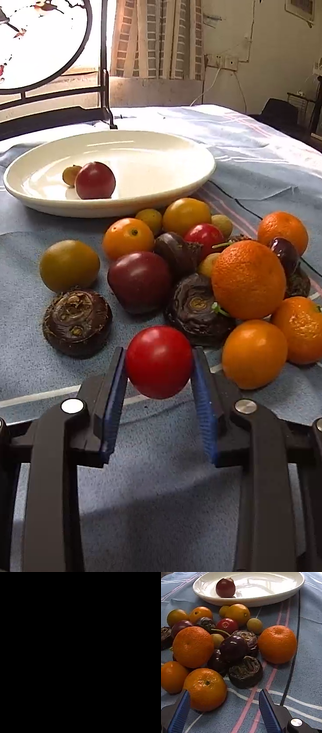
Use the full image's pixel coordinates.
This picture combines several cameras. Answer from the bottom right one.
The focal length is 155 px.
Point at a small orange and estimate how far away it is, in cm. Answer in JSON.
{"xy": [204, 689], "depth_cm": 13.6}
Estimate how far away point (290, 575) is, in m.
0.324
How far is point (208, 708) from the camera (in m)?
0.136
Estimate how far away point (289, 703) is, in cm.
13.4
